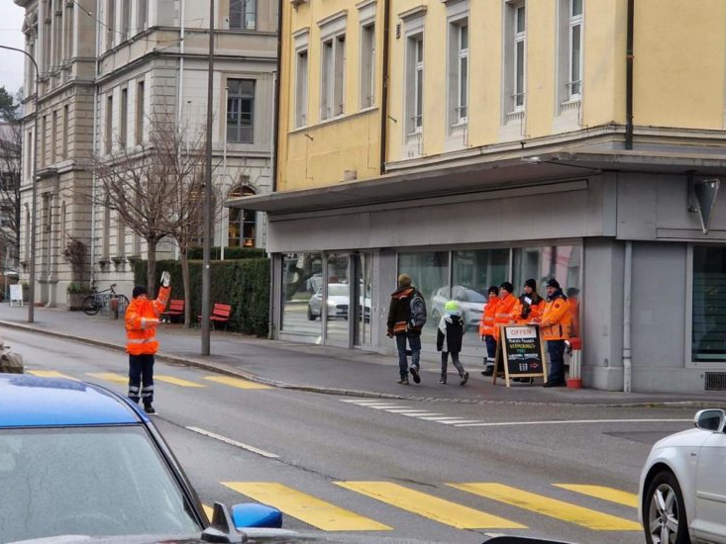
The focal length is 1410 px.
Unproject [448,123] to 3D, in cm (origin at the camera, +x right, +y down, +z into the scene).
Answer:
(175, -306, 2897)

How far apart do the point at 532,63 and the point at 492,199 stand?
277 centimetres

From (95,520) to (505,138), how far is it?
22677mm

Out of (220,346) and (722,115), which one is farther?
(220,346)

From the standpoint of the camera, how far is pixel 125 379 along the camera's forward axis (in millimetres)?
24589

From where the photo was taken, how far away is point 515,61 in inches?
1058

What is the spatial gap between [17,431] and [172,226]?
136 feet

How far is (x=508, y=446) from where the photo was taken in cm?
1639

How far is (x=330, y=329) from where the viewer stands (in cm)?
3496

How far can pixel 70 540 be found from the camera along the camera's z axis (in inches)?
164

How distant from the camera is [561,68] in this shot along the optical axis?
987 inches

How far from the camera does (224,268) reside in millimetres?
41842

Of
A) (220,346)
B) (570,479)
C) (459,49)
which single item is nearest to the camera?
(570,479)

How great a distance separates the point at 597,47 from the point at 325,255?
506 inches

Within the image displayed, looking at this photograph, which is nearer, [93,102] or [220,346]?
[220,346]

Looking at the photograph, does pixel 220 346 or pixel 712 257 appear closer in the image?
pixel 712 257

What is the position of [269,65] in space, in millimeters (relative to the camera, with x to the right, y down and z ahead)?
(-3587, -7956, 54166)

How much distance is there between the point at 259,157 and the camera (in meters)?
54.1

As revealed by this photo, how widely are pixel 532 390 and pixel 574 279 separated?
227 centimetres

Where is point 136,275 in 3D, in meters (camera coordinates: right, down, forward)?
(-8.35, 0.13, 51.68)

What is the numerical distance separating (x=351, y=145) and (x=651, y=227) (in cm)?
1166

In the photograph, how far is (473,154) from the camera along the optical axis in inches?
1086

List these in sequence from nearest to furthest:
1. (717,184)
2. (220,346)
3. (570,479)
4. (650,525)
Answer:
(650,525), (570,479), (717,184), (220,346)
